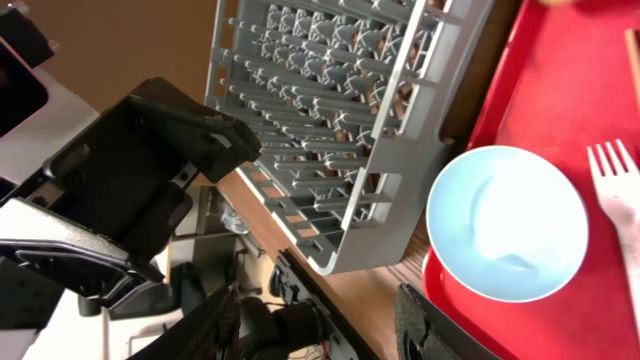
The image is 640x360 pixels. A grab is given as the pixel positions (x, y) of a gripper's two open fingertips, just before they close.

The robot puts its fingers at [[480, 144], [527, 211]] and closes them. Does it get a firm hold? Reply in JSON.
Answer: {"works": true}

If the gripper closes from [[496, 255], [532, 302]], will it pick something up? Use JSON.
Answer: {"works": false, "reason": "slips"}

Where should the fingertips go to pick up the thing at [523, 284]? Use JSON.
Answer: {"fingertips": [[480, 141], [505, 214]]}

